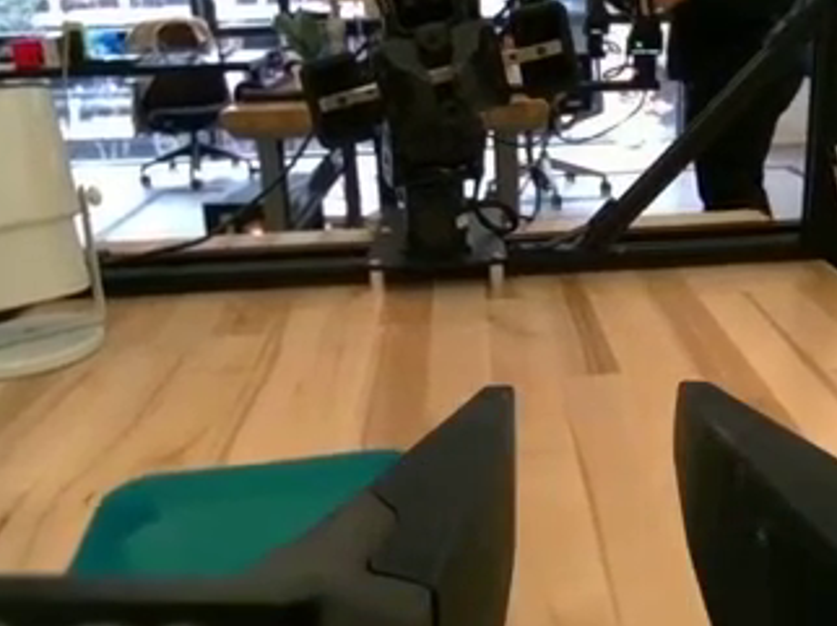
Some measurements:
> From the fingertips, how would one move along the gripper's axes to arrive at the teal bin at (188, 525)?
left 150 mm, down 159 mm and forward 193 mm
